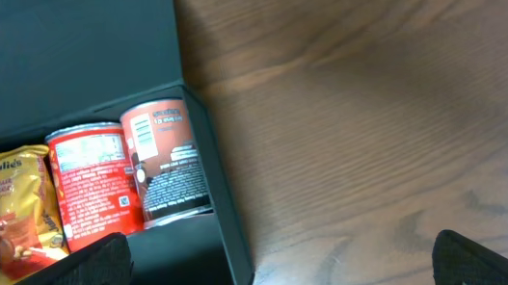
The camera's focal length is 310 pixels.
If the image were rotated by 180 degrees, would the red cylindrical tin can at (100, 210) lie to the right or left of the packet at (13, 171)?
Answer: Left
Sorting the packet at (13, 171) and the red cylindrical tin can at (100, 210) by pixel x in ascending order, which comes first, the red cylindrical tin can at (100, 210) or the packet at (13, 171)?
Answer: The packet
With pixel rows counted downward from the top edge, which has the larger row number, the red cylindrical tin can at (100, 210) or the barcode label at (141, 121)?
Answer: The red cylindrical tin can
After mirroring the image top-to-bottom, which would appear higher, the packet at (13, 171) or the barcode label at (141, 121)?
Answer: The packet
